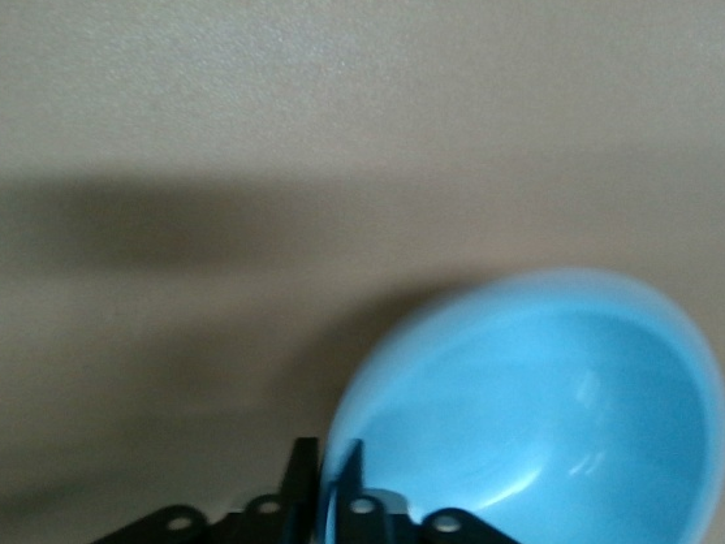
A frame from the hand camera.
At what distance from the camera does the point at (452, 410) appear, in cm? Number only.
18
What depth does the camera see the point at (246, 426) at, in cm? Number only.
18
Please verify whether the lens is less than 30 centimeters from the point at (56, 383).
Yes
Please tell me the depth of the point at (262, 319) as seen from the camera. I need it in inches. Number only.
7
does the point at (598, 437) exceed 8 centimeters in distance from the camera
Yes
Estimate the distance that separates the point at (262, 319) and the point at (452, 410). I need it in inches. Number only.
3
